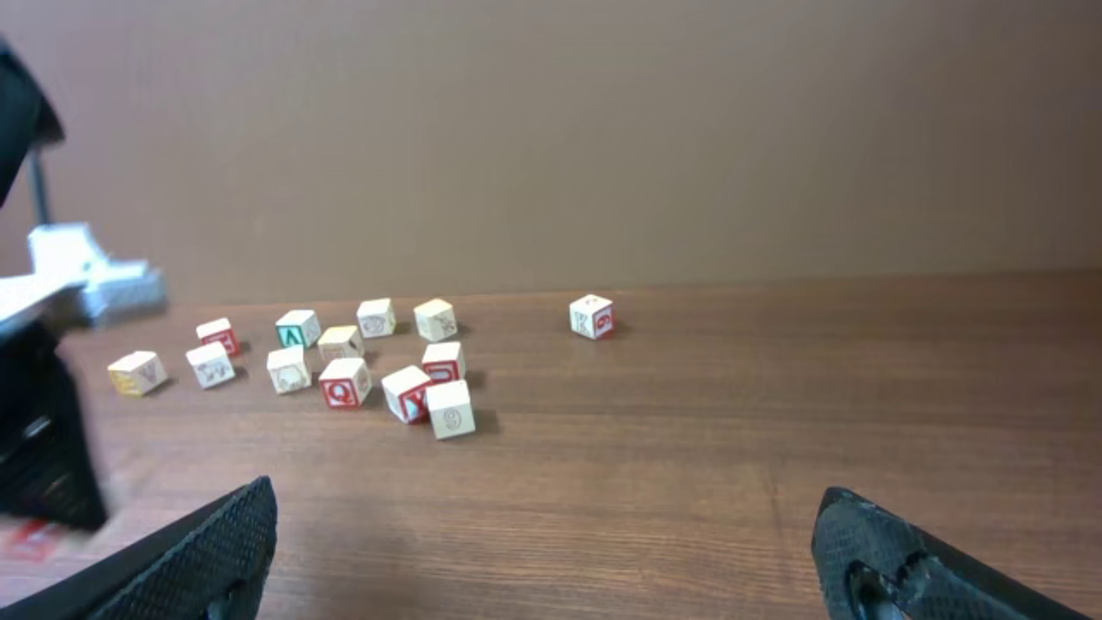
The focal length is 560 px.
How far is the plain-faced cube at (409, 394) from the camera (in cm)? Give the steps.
Real size ≈ 4.3 cm
Edges: (403, 371), (418, 422)
Size in pixels = √((418 − 403)² + (422 − 371)²) = 53 px
Depth = focal length × real size ÷ size in pixels = 560 × 4.3 ÷ 53 = 45.4 cm
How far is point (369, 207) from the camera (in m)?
0.635
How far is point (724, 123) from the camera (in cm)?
54.5
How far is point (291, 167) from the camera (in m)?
0.626
